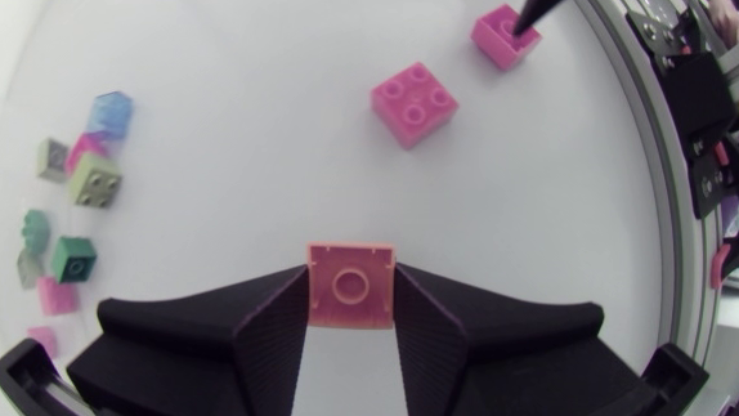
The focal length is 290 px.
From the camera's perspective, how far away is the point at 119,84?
0.158 meters

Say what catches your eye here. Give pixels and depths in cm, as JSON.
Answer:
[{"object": "orange brick", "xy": [350, 283], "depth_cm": 9.0}]

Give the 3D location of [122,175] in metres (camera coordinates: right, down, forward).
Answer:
(-0.172, -0.020, 0.150)

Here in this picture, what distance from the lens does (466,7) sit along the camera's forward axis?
157 millimetres

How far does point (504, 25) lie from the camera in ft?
0.440

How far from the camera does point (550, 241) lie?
0.141 m

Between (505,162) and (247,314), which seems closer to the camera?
(247,314)

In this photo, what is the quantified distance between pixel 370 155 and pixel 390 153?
11 millimetres

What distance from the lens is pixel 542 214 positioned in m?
0.143

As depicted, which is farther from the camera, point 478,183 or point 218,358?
point 478,183

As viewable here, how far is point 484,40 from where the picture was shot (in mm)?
142

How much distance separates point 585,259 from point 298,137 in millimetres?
183

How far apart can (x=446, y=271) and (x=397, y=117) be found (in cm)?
7.8

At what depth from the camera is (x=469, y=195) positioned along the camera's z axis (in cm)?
14.5

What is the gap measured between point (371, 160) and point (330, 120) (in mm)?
31

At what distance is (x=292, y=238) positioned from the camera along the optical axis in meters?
0.144

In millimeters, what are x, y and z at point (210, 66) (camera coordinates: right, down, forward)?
(-104, -93, 156)
